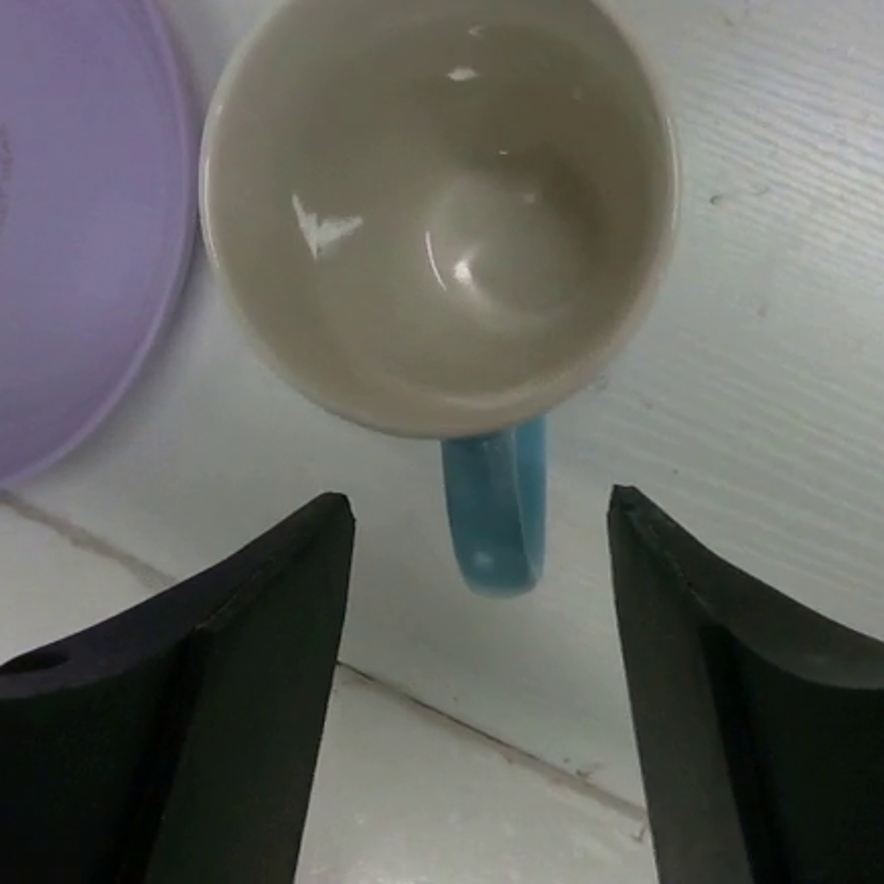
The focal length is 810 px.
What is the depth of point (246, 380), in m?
0.250
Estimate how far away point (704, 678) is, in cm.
7.9
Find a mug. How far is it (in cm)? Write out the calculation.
Position in the image: (424, 43)
Opposite edges: (279, 7), (599, 366)
Size in pixels = sqrt((599 - 279)^2 + (366 - 7)^2) = 481 px
Actual size ≈ 7.9 cm
Depth = focal length * actual size / size in pixels = 810 * 7.9 / 481 = 13.3 cm
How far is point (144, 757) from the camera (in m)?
0.067
